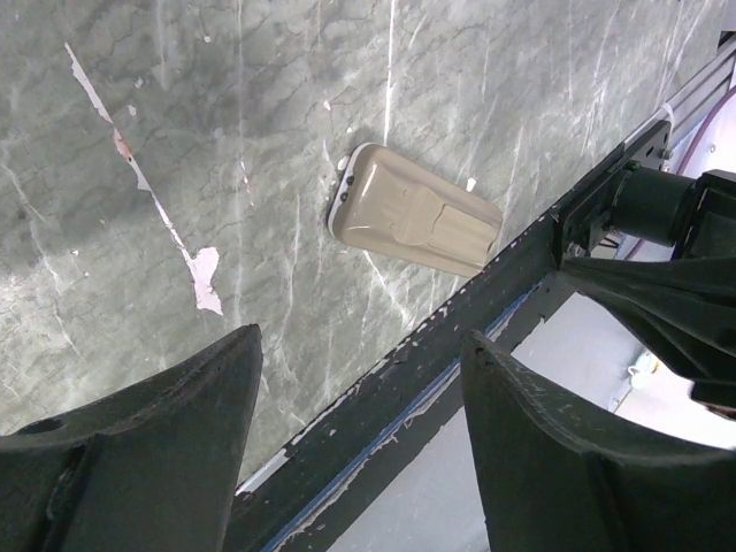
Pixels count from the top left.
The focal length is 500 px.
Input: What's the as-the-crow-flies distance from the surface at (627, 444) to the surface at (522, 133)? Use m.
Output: Approximately 0.298 m.
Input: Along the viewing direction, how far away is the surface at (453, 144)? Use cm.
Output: Close to 28.6 cm.
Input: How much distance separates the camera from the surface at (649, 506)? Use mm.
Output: Approximately 50 mm.
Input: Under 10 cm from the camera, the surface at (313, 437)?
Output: nope
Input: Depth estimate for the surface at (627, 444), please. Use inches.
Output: 2.5 in or so.
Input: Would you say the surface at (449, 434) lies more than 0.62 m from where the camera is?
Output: nope
